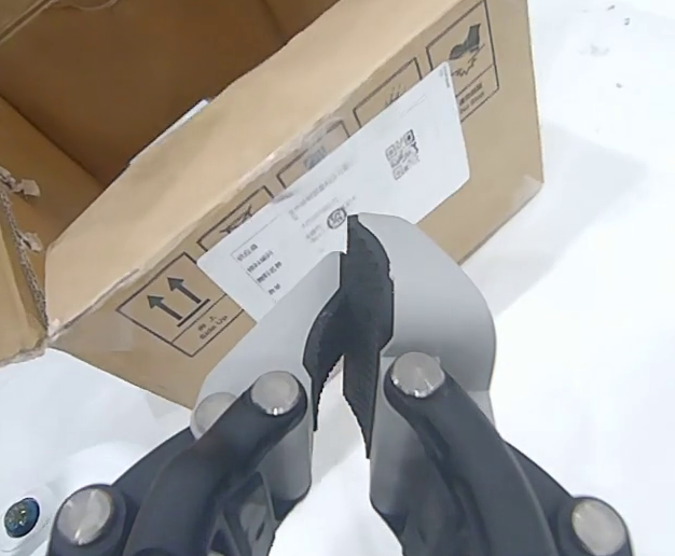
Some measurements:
1. closer one? pixel (418, 356) / pixel (51, 106)
Tell me briefly.
Pixel (418, 356), I think.
2. what is distance of pixel (279, 272) to the camera
Use centimeters. Tell me briefly.
Roughly 22.6 cm from the viewpoint.
3. Work out which of pixel (673, 143) and pixel (9, 15) is closer to the camera. Tell me briefly.
pixel (673, 143)
4. Is pixel (667, 316) more than 20 cm from where the picture was taken? Answer yes or no.
Yes.
